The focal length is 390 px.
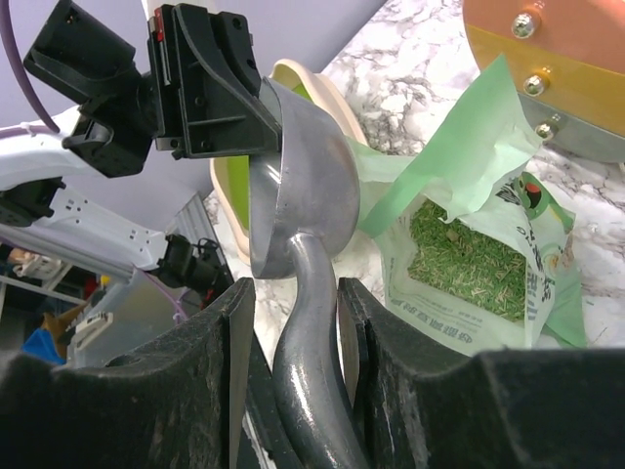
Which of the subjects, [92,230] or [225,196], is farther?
[225,196]

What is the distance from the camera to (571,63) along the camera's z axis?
1.110 ft

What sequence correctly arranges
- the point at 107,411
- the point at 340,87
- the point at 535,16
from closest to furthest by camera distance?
1. the point at 107,411
2. the point at 535,16
3. the point at 340,87

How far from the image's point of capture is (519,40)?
37.3cm

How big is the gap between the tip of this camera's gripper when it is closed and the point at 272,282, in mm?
555

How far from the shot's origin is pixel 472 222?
9.81 inches

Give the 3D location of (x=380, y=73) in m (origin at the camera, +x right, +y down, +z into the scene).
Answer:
(0.131, -0.322, 0.761)

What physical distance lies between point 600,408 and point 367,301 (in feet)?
0.271

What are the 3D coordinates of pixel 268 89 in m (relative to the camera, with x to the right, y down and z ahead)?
(-0.030, -0.095, 0.248)

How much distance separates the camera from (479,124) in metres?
0.289

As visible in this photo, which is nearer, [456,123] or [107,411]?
[107,411]

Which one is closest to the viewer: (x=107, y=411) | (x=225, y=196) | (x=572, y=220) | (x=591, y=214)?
(x=107, y=411)

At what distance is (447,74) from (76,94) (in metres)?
0.569

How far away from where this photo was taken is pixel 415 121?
65.3cm

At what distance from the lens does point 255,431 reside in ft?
1.913

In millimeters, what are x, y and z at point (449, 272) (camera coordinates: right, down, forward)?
(146, 39, 415)

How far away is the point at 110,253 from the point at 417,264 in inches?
19.52

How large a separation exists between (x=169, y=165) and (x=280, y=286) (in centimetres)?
46.1

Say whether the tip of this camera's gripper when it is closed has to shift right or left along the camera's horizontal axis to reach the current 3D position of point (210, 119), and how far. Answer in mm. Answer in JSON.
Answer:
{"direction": "left", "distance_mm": 64}

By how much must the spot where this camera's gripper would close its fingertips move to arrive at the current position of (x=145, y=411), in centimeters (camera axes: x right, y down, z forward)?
(-1.6, 0.6, -9.7)

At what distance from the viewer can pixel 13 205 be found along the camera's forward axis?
1.629ft

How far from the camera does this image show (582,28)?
30.2 centimetres

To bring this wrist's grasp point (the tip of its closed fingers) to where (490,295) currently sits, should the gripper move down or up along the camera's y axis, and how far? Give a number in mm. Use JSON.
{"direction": "down", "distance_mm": 39}

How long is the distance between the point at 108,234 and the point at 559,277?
0.612 m

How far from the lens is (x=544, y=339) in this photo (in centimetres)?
41.1

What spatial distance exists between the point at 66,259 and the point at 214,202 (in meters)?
0.376

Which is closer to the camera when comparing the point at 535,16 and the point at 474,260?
the point at 535,16
